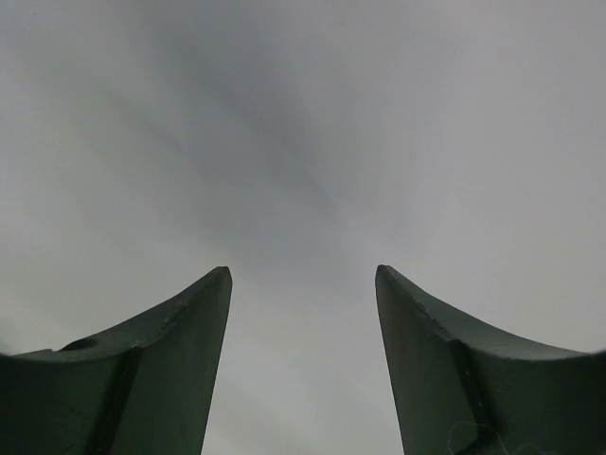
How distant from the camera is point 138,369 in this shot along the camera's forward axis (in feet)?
0.222

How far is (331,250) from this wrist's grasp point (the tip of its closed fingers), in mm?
51

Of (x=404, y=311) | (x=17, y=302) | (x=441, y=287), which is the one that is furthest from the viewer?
(x=17, y=302)

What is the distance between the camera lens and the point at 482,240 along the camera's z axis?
0.178 m

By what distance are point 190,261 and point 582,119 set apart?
202 mm

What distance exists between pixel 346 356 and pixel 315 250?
83mm

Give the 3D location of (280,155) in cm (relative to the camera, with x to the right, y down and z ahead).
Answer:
(-1.2, -3.4, 17.2)

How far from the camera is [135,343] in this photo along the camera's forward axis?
7.2 cm

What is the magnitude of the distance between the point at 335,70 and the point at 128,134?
0.347 ft

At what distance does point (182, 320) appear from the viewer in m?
0.090

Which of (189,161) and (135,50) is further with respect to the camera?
(189,161)

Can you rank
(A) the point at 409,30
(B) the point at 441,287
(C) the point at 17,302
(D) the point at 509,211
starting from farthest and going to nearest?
(C) the point at 17,302
(B) the point at 441,287
(D) the point at 509,211
(A) the point at 409,30

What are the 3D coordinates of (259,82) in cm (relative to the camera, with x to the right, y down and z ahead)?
(-2.0, -6.2, 15.6)

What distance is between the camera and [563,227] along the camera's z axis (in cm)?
16.8

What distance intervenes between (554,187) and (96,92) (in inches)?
8.41

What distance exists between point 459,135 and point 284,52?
8.1cm

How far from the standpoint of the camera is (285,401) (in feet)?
0.896

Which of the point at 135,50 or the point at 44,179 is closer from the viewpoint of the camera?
the point at 135,50

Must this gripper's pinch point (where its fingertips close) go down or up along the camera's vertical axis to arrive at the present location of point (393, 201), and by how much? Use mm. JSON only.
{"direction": "up", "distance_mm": 30}

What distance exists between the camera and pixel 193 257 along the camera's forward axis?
21.3cm

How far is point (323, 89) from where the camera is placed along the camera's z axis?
154mm

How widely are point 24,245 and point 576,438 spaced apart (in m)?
0.285

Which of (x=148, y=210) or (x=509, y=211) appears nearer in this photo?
(x=509, y=211)

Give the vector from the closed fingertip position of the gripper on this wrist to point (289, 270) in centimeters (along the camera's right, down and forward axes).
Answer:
(-0.8, 0.7, 6.0)

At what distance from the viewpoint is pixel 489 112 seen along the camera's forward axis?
148 millimetres

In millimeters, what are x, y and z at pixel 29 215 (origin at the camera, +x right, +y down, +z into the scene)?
(-167, -7, 218)

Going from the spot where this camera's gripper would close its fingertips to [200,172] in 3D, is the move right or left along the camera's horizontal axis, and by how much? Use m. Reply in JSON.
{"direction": "left", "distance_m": 0.052}
